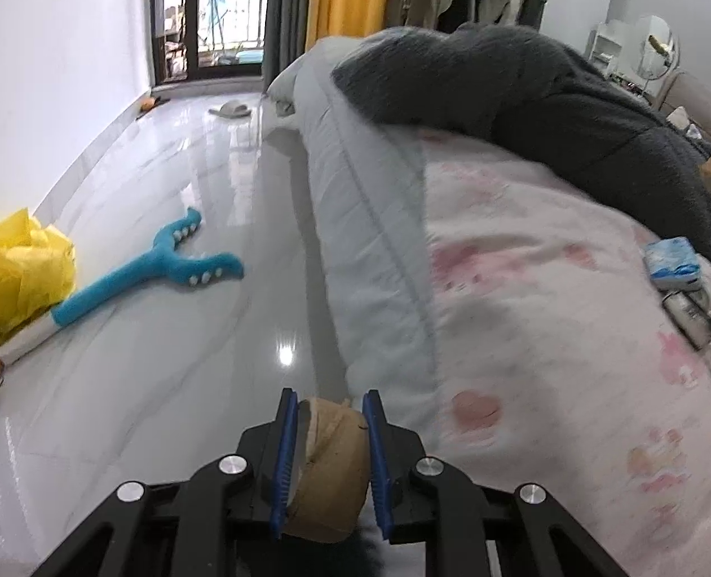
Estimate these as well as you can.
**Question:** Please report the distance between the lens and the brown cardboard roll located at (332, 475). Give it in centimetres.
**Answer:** ~8.6 centimeters

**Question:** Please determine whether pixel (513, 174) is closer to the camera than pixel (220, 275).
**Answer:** Yes

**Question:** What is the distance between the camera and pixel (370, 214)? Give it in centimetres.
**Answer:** ~33.7 centimeters

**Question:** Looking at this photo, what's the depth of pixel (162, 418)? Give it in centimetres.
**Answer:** ~49.4 centimeters

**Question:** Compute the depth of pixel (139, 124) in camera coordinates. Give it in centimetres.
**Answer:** ~134.1 centimeters

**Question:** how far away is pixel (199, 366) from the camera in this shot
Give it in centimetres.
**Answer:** ~57.6 centimeters

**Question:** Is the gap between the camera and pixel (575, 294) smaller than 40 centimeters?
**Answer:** Yes

